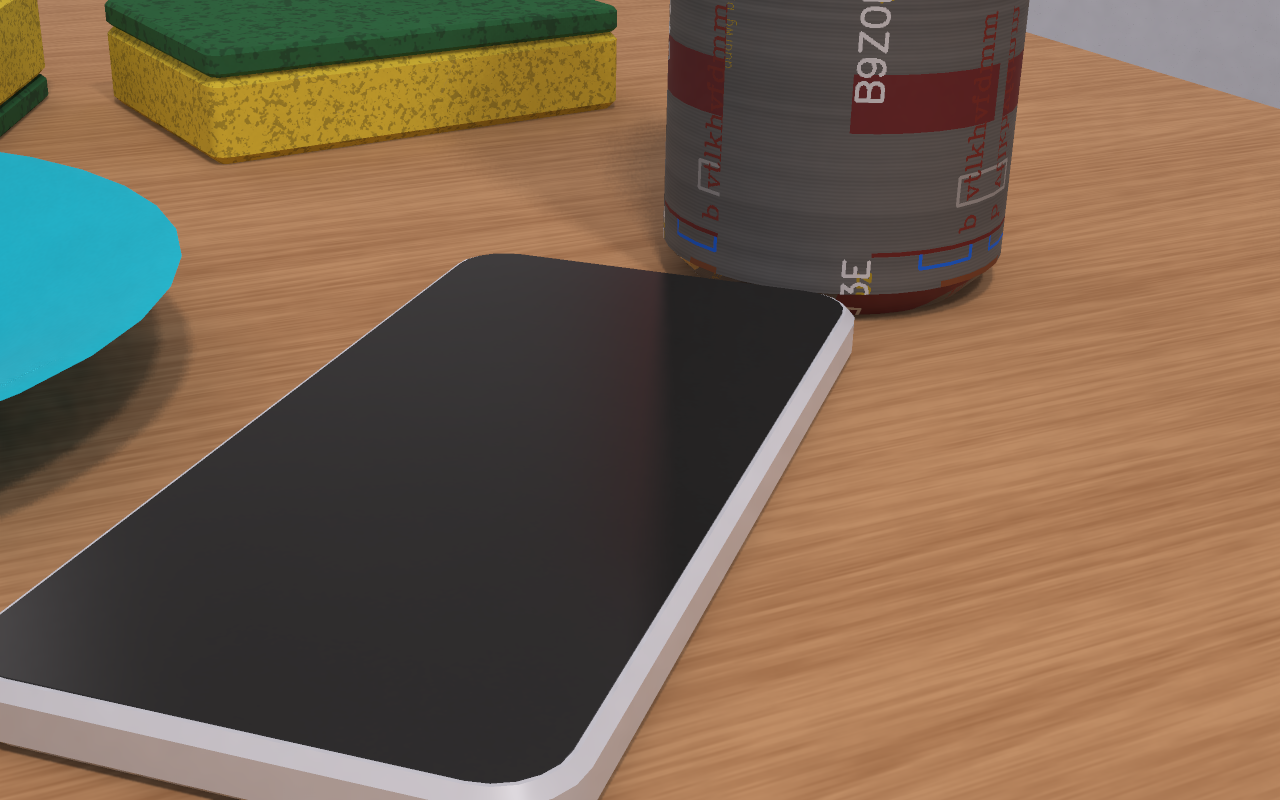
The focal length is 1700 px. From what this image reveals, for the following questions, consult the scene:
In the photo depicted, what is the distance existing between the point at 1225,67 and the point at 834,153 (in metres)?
3.308

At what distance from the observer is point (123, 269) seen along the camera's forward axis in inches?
10.39

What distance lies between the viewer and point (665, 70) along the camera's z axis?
0.473 meters

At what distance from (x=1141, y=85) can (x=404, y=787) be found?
1.210 feet

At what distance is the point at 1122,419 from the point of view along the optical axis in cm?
26.1

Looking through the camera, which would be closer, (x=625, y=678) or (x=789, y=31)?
(x=625, y=678)

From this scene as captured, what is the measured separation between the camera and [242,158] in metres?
0.379

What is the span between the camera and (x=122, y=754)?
17.1cm

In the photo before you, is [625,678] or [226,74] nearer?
[625,678]

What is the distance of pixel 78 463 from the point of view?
9.42 inches

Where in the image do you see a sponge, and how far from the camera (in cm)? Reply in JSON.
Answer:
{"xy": [354, 68], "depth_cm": 38.7}

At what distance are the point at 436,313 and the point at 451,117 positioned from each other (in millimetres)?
142

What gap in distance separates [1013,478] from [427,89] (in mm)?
206

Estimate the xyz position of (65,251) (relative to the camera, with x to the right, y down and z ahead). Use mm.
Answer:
(-95, -25, 281)

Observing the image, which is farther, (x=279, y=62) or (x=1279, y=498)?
(x=279, y=62)

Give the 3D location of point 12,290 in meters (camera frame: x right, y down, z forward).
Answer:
(-0.102, -0.018, 0.277)

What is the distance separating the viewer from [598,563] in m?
0.200

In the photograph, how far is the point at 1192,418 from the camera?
0.860 ft
